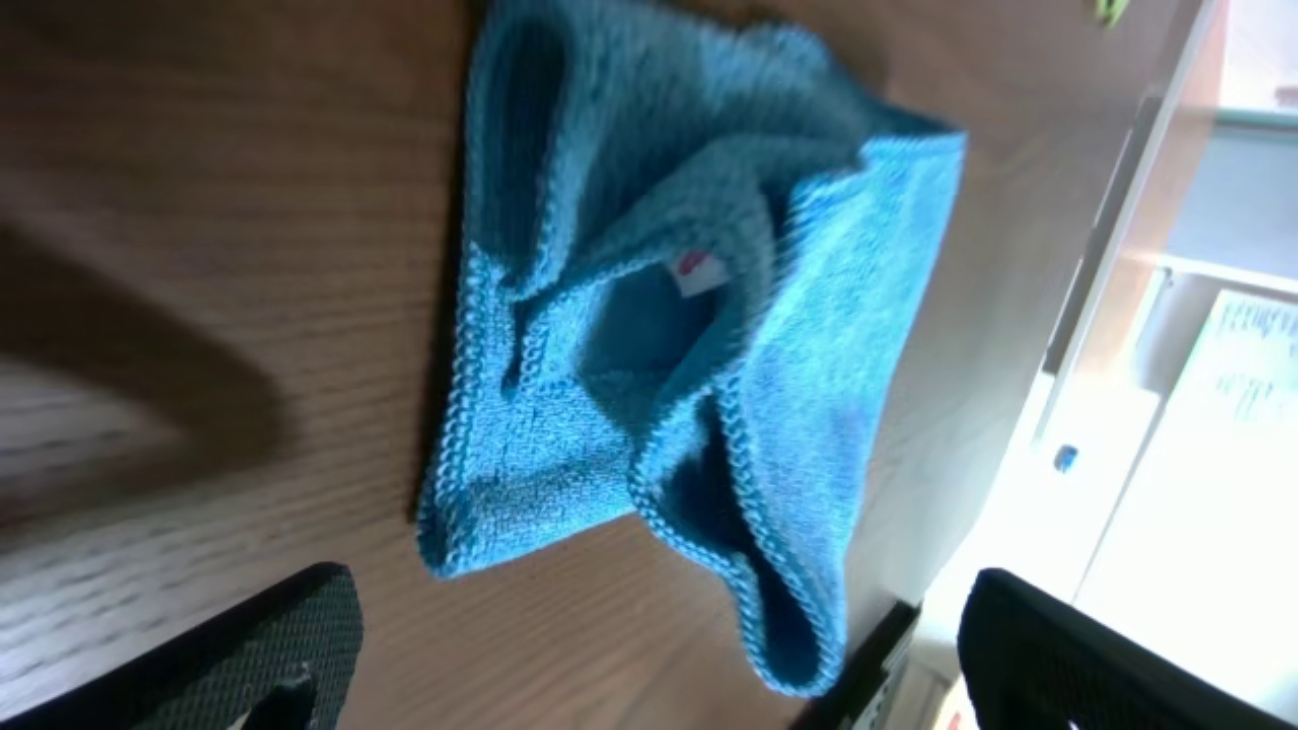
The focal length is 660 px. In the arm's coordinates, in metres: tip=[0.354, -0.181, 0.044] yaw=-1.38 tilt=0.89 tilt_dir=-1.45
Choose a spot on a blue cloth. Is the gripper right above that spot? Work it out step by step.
Blue cloth: pixel (678, 134)
Going straight down, the gripper lands at: (455, 472)
Offset right in the picture ≈ 0.043 m
Offset up in the picture ≈ 0.056 m
Picture right, in the arm's axes = (cos(yaw), sin(yaw)) = (cos(-1.38), sin(-1.38)) = (0.190, -0.982)
Picture up, in the arm's axes = (-sin(yaw), cos(yaw)) = (0.982, 0.190)
Move = offset right × picture right + offset up × picture up = 0.043 × (0.190, -0.982) + 0.056 × (0.982, 0.190) = (0.063, -0.032) m
Goal = tip + move = (0.354, -0.181) + (0.063, -0.032) = (0.417, -0.213) m
Distance to move = √(0.063² + (-0.032)²) = 0.071 m
Lined up (within 0.02 m)? 0.071 ≥ 0.02, so no
